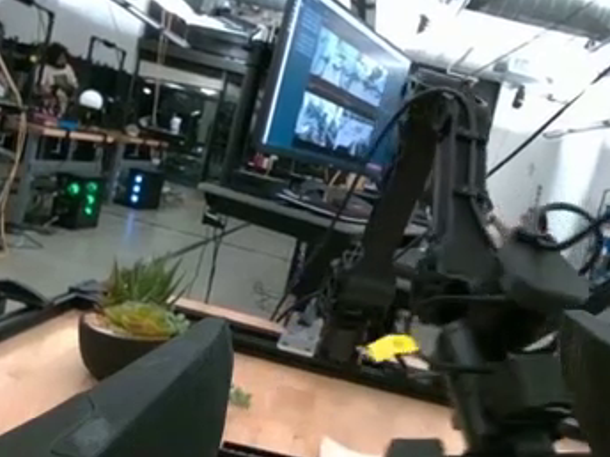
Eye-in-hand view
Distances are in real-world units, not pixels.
measured distance point (392,80) to point (580,62) - 3.66 m
distance camera to point (532,270) - 0.38 m
d_depth(point (185,30), point (392,80)) - 3.58 m
